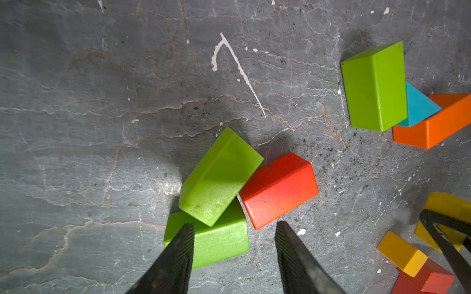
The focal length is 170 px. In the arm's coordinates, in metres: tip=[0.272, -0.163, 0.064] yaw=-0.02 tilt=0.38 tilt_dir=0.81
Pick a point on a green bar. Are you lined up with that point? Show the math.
Green bar: pixel (221, 241)
Spot straight below the gripper: (226, 210)
Error right in the picture: about -0.004 m
Error up in the picture: about -0.024 m
Picture right, in the arm's axes = (cos(yaw), sin(yaw)) = (cos(-0.02), sin(-0.02)) = (1.000, -0.020)
Picture up, in the arm's axes = (-sin(yaw), cos(yaw)) = (0.020, 1.000)
Move = error right * picture right + error up * picture up = -0.004 * (1.000, -0.020) + (-0.024) * (0.020, 1.000) = (-0.004, -0.024) m
Goal = tip + move = (0.272, -0.163) + (-0.004, -0.024) = (0.268, -0.187) m
Distance to move = sqrt((-0.004)^2 + (-0.024)^2) = 0.024 m
Lined up (within 0.02 m)? 0.024 >= 0.02, so no
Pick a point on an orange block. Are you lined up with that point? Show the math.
Orange block: pixel (424, 135)
Spot straight below the gripper: (226, 210)
Error right in the picture: about 0.189 m
Error up in the picture: about 0.043 m
Picture right, in the arm's axes = (cos(yaw), sin(yaw)) = (cos(-0.02), sin(-0.02)) = (1.000, -0.020)
Picture up, in the arm's axes = (-sin(yaw), cos(yaw)) = (0.020, 1.000)
Move = error right * picture right + error up * picture up = 0.189 * (1.000, -0.020) + 0.043 * (0.020, 1.000) = (0.190, 0.039) m
Goal = tip + move = (0.272, -0.163) + (0.190, 0.039) = (0.462, -0.124) m
Distance to move = sqrt(0.190^2 + 0.039^2) = 0.194 m
Lined up (within 0.02 m)? 0.194 >= 0.02, so no
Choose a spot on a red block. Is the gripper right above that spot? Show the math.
Red block: pixel (282, 185)
Spot straight below the gripper: (226, 210)
Error right in the picture: about 0.044 m
Error up in the picture: about 0.013 m
Picture right, in the arm's axes = (cos(yaw), sin(yaw)) = (cos(-0.02), sin(-0.02)) = (1.000, -0.020)
Picture up, in the arm's axes = (-sin(yaw), cos(yaw)) = (0.020, 1.000)
Move = error right * picture right + error up * picture up = 0.044 * (1.000, -0.020) + 0.013 * (0.020, 1.000) = (0.044, 0.012) m
Goal = tip + move = (0.272, -0.163) + (0.044, 0.012) = (0.316, -0.151) m
Distance to move = sqrt(0.044^2 + 0.012^2) = 0.046 m
Lined up (within 0.02 m)? 0.046 >= 0.02, so no
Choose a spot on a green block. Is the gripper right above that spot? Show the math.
Green block: pixel (373, 75)
Spot straight below the gripper: (226, 210)
Error right in the picture: about 0.115 m
Error up in the picture: about 0.089 m
Picture right, in the arm's axes = (cos(yaw), sin(yaw)) = (cos(-0.02), sin(-0.02)) = (1.000, -0.020)
Picture up, in the arm's axes = (-sin(yaw), cos(yaw)) = (0.020, 1.000)
Move = error right * picture right + error up * picture up = 0.115 * (1.000, -0.020) + 0.089 * (0.020, 1.000) = (0.117, 0.087) m
Goal = tip + move = (0.272, -0.163) + (0.117, 0.087) = (0.389, -0.076) m
Distance to move = sqrt(0.117^2 + 0.087^2) = 0.146 m
Lined up (within 0.02 m)? 0.146 >= 0.02, so no
